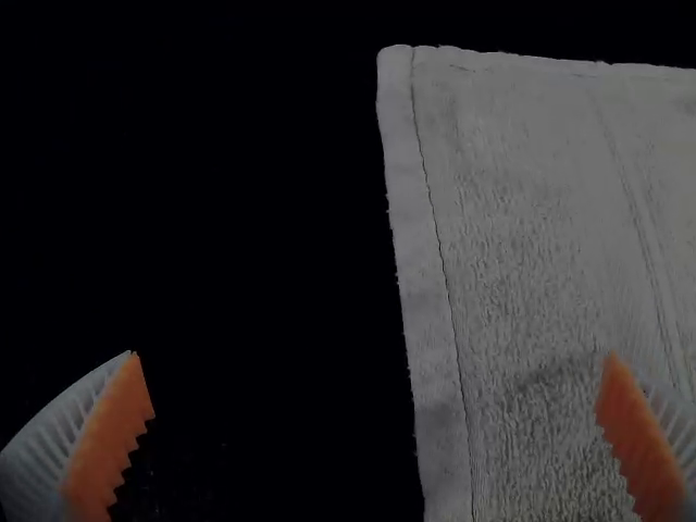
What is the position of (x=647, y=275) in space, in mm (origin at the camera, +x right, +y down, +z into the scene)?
(86, 1, 175)

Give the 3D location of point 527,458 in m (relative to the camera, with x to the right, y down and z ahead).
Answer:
(0.040, 0.050, 0.151)

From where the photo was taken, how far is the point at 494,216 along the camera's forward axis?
0.182m

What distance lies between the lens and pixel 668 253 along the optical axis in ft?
0.584

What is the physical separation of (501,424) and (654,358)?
54 millimetres

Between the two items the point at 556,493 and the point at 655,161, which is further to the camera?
the point at 655,161

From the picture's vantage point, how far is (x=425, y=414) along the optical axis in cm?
15.7

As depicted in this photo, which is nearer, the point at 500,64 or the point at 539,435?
the point at 539,435

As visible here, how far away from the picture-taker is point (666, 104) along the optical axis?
0.207 m

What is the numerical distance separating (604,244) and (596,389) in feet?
0.157

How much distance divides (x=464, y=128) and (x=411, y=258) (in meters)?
0.053

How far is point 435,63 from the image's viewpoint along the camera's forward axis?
0.688ft

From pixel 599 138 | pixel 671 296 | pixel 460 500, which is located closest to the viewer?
pixel 460 500

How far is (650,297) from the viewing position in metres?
0.172

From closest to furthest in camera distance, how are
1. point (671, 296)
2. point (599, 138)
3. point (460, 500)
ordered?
point (460, 500)
point (671, 296)
point (599, 138)

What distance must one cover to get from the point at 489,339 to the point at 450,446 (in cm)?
3.2

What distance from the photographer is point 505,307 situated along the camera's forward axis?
17.0 cm

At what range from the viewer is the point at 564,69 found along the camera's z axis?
0.213m

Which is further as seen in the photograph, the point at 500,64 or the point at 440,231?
the point at 500,64

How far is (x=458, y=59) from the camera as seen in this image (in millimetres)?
211

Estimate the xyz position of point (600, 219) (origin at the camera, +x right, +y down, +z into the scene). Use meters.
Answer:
(0.072, -0.017, 0.183)

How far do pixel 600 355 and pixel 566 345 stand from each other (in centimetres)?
1.2

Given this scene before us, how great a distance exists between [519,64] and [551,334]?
4.23 inches
